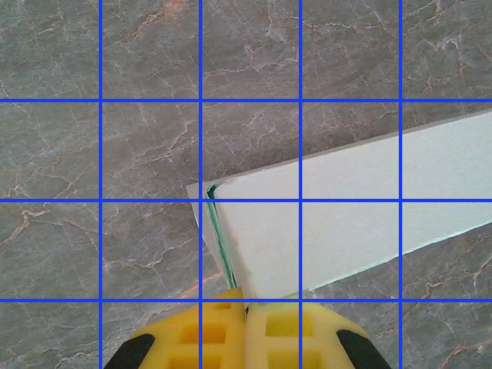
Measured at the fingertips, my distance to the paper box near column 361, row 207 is 0.048 metres.
